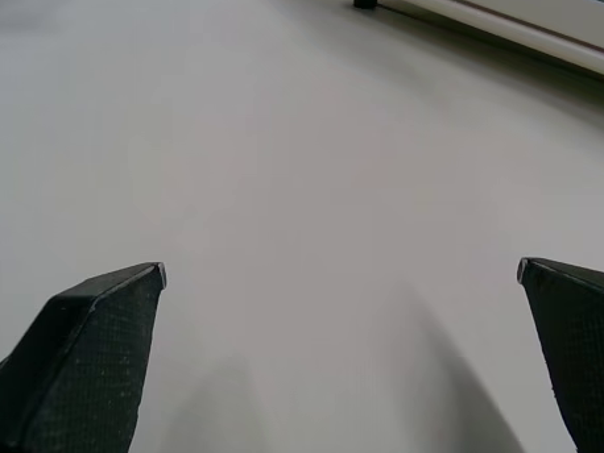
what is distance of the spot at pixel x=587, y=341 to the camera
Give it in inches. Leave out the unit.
3.0

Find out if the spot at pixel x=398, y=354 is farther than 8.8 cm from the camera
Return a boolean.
True

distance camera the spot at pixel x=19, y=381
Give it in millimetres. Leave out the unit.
61

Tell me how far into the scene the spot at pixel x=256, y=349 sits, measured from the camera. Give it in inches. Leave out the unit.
5.0

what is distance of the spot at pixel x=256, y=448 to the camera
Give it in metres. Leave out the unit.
0.108

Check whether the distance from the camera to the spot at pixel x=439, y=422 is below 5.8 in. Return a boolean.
True

